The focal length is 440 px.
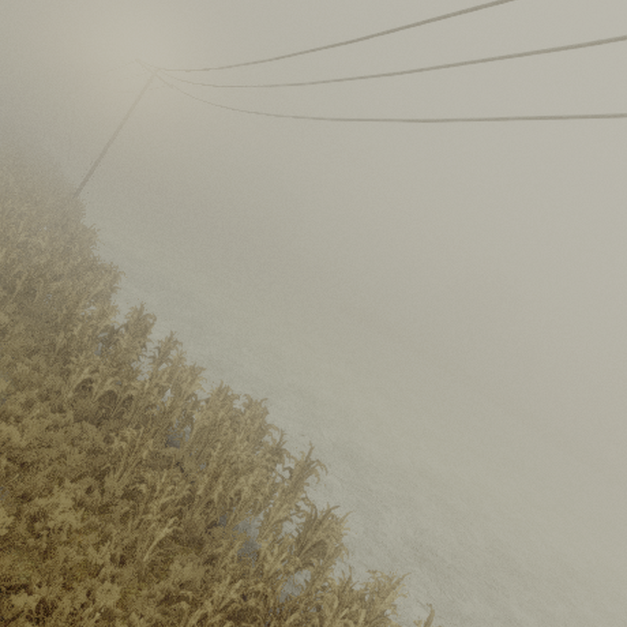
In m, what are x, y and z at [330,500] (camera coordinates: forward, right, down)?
(15.01, 0.59, 6.14)

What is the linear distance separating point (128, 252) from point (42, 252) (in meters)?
14.4

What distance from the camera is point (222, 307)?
32.0m

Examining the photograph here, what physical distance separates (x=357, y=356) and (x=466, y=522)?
82.8 feet

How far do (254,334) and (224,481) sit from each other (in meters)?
19.3

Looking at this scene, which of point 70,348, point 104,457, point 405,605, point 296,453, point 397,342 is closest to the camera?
point 104,457

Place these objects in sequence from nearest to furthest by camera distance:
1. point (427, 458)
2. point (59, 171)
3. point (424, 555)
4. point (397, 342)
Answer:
point (424, 555), point (427, 458), point (59, 171), point (397, 342)

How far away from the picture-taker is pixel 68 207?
93.0 ft

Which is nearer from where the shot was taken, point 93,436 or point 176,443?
point 93,436

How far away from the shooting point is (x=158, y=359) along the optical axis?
1660 cm

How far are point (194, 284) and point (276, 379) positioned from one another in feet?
46.5

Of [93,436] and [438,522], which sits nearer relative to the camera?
[93,436]

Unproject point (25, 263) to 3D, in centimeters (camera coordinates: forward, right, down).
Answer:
(1790, -1162, -207)

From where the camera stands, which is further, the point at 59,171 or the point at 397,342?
the point at 397,342

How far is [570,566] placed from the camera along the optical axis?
2106 cm

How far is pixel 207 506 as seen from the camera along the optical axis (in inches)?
411

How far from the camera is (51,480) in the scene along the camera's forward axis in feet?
28.6

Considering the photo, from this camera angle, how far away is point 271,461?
12909 mm
